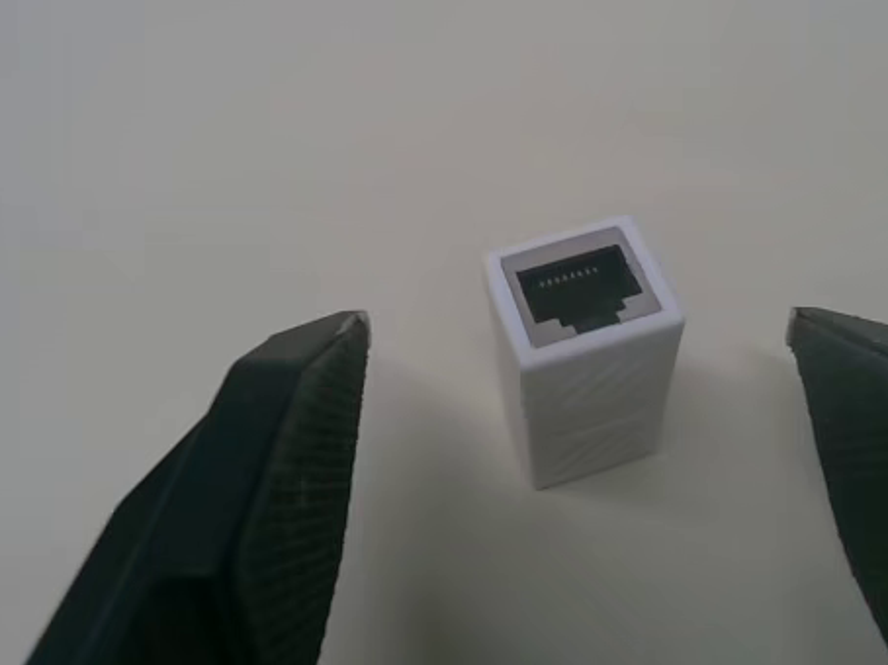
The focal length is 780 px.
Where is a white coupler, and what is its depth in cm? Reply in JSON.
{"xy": [585, 347], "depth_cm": 8.7}
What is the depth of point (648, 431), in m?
0.104
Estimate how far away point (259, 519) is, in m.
0.061
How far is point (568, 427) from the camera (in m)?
0.097
